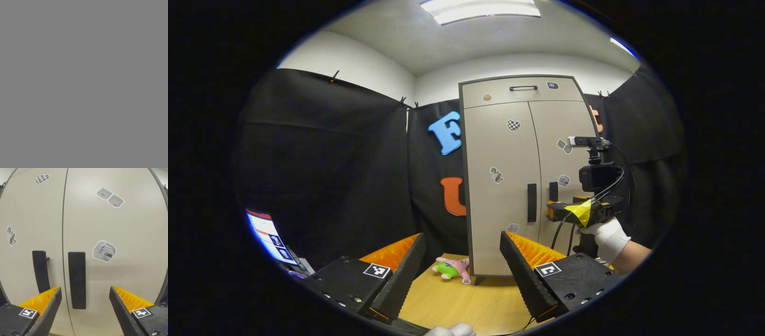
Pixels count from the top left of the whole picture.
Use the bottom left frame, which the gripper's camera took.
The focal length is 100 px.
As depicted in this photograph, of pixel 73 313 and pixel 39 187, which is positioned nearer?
pixel 39 187

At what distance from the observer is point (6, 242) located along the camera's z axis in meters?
0.212

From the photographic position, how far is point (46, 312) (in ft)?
0.254

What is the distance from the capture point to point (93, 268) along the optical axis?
0.202 m

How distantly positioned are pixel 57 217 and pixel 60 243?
0.215 ft

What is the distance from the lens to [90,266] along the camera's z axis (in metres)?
0.202

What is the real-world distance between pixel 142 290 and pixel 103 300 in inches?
4.13

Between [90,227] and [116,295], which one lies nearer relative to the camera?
[116,295]

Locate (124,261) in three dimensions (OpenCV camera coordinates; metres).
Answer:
(0.086, 0.021, 0.193)

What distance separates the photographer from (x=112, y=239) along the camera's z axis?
0.623 ft

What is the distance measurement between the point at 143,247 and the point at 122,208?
0.344 feet

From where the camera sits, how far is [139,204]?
0.171 metres

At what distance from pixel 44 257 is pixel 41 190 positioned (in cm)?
19.6

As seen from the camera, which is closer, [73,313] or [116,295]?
[116,295]

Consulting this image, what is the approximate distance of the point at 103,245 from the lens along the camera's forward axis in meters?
0.194

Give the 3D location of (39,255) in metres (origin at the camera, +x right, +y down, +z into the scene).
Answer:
(-0.084, 0.007, 0.174)

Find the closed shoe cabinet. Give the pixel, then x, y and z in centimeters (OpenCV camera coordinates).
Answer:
[83, 229], at (-0.1, -5.0, 19.3)

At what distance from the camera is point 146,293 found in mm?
199
